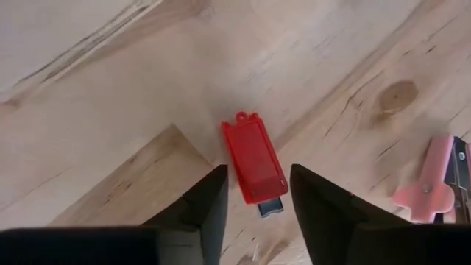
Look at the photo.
Question: need distance the pink staple remover seen at (434, 187) to the small red stapler seen at (254, 163)
A rough figure will do. Tell me briefly.
Answer: 4 inches

Question: From the image, estimate how long the small red stapler really is. A rough figure will do. Answer in a sentence.
Answer: It measures roughly 2 inches.

Question: With the gripper opened to 2 inches, will the small red stapler fit between the fingers? Return a boolean.
Answer: True

